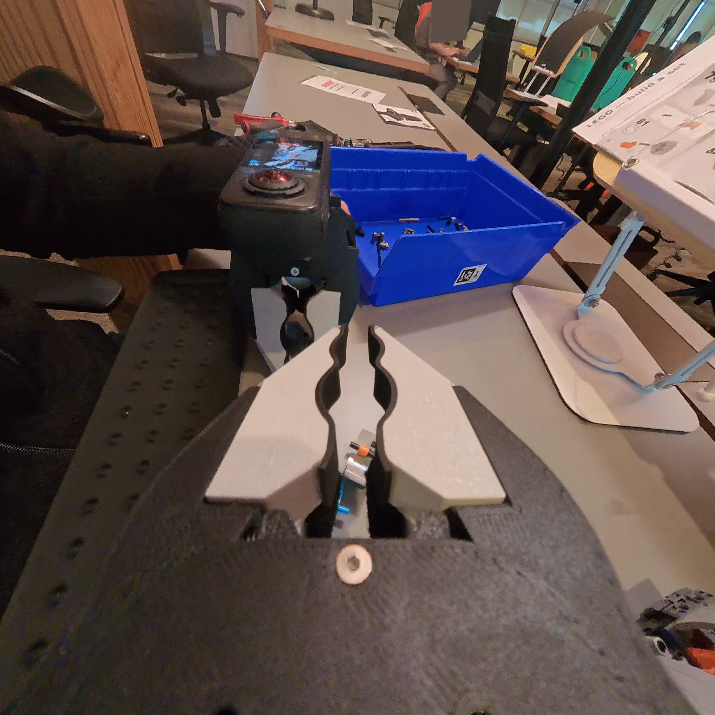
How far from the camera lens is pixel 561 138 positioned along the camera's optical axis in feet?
2.76

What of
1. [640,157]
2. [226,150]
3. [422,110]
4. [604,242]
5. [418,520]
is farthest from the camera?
[422,110]

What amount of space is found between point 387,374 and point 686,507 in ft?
1.19

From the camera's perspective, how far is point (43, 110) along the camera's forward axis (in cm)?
35.2

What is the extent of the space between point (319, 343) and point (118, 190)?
0.29 m

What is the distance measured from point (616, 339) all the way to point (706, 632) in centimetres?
33.9

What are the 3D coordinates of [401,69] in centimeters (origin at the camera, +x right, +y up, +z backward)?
(21.6, 141.1, -146.7)

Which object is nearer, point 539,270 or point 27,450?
point 27,450

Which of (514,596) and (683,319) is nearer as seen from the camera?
(514,596)

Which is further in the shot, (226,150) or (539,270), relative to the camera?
(539,270)

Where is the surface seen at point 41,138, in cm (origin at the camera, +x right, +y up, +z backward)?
(-28.0, 19.4, -26.6)

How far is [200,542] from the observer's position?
0.06 metres

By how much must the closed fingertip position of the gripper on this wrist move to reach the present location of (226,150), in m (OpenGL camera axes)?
(-0.115, 0.166, -0.110)

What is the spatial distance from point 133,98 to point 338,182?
380mm

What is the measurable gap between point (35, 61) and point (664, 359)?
91.0cm

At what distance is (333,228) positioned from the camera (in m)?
0.20

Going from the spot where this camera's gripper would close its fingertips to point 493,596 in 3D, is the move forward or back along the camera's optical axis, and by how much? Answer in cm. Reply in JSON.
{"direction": "back", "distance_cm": 10.7}

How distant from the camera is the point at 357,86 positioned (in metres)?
1.19

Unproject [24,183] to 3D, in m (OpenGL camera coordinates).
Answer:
(-0.284, 0.149, -0.256)

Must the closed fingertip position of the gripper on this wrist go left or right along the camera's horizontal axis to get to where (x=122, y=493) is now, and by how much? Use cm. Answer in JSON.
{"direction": "left", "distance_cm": 14.9}

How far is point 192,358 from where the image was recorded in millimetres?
259

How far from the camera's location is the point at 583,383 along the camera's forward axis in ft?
1.14

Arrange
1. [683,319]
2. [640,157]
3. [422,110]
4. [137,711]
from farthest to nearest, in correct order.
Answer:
[422,110], [683,319], [640,157], [137,711]

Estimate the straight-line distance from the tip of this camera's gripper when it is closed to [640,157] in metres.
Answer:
0.39

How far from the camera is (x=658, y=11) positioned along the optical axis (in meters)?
3.97

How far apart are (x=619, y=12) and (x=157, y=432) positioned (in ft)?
26.47

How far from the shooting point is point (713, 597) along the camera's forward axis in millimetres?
195
